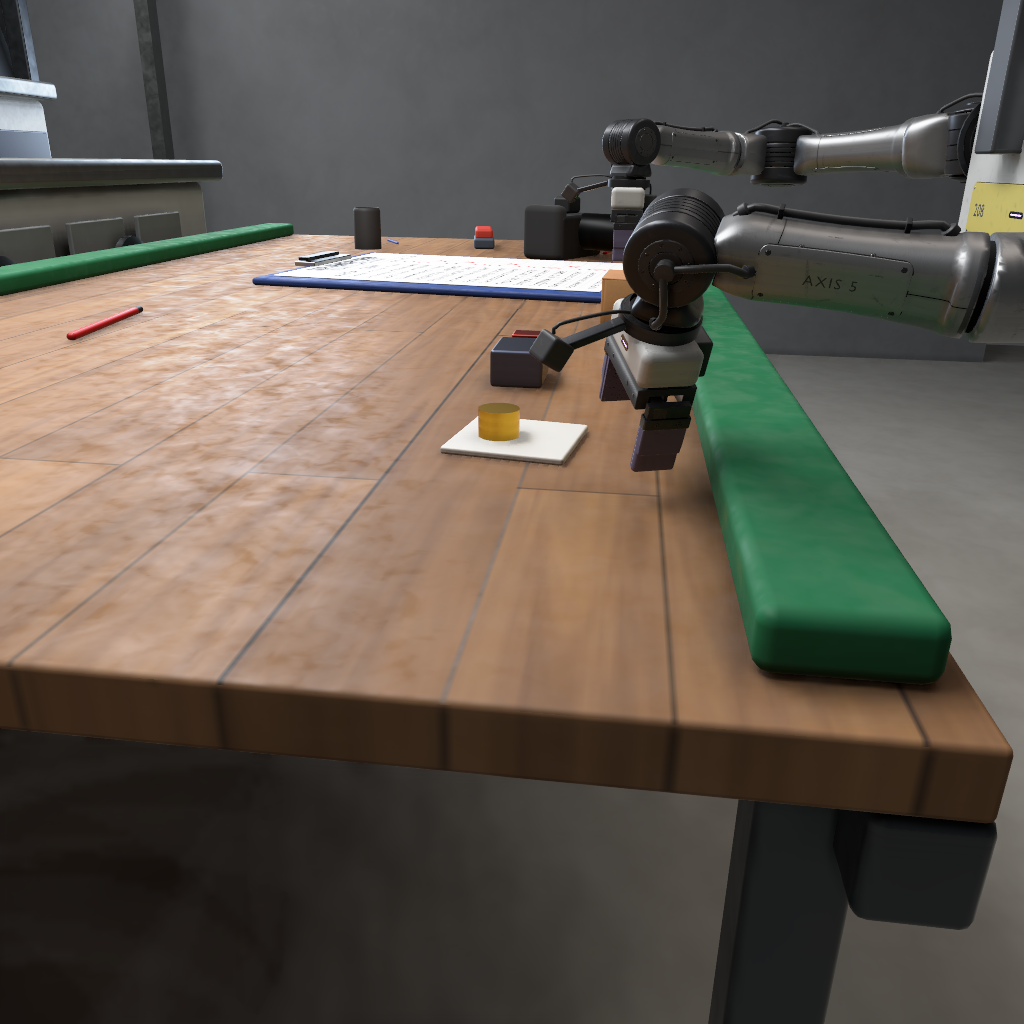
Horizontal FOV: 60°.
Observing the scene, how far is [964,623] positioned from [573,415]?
5.827 feet

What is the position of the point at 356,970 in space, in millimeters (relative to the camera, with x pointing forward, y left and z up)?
(1317, 233, -688)

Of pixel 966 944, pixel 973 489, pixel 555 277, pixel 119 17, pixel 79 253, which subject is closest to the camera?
pixel 966 944

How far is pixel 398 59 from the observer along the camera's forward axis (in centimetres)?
531.0

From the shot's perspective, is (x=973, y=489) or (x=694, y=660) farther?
(x=973, y=489)

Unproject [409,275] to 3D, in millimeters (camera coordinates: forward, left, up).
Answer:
(2125, 248, 573)

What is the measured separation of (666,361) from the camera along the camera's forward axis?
28.02 inches

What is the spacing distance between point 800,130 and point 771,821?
1.353 metres

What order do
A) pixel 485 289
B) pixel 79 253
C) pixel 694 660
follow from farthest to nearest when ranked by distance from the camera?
pixel 79 253 > pixel 485 289 > pixel 694 660

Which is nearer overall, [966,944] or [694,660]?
[694,660]

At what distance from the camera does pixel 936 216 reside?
5.245 metres

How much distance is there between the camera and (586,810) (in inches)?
64.93

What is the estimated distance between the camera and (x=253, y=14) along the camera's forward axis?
17.463 ft

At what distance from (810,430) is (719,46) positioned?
504.9 centimetres

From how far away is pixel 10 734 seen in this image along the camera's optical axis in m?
1.841

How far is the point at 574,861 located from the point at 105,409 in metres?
1.058

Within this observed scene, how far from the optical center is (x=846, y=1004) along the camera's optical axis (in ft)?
4.183

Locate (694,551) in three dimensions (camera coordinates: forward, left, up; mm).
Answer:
(684, -142, -31)

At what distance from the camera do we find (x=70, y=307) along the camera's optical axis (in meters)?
1.738

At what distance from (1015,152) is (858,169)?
41.0cm

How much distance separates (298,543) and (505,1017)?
2.972 feet

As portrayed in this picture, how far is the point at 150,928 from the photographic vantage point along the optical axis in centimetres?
138.3

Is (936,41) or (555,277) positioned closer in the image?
(555,277)
